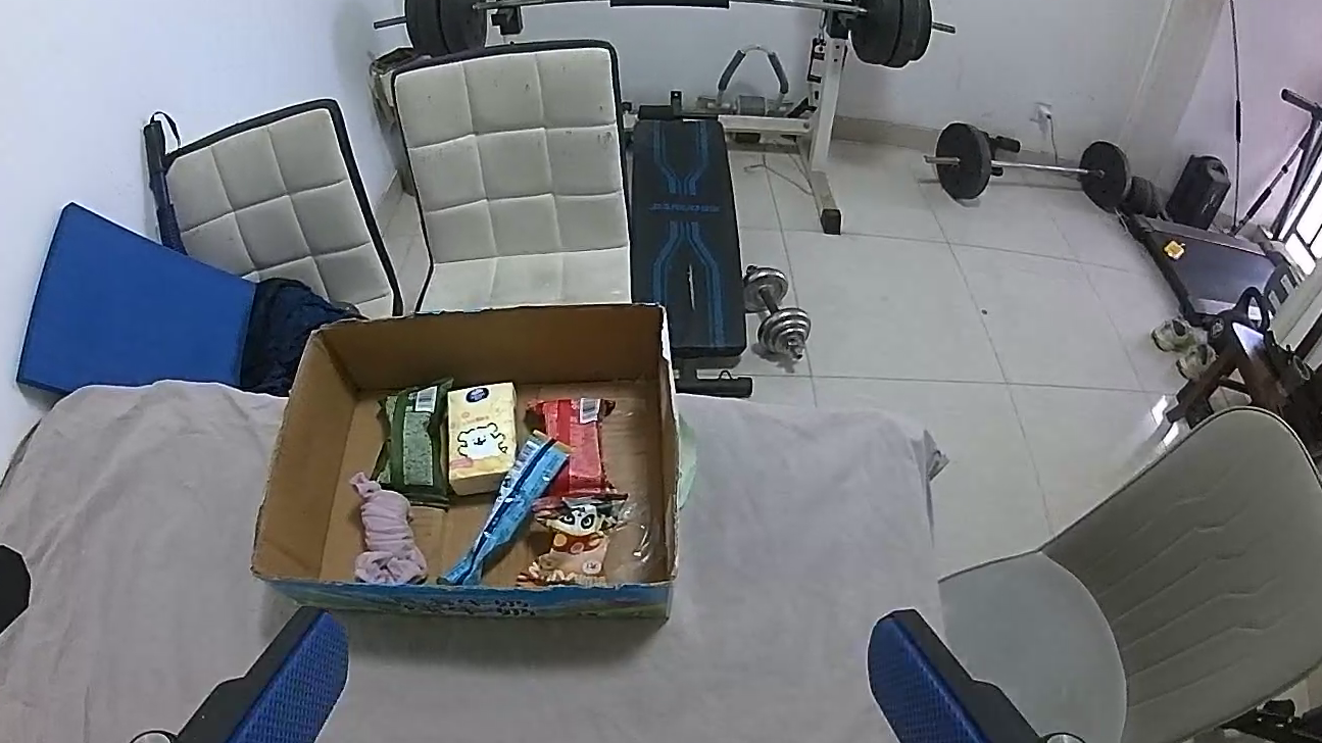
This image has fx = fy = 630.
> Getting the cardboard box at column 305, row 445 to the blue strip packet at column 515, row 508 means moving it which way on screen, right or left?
right
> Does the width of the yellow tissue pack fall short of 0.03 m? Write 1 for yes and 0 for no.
0
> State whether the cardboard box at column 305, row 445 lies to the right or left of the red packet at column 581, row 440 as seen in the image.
left
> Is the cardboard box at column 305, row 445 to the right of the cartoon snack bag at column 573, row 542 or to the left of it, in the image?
left
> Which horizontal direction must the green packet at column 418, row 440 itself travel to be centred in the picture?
right
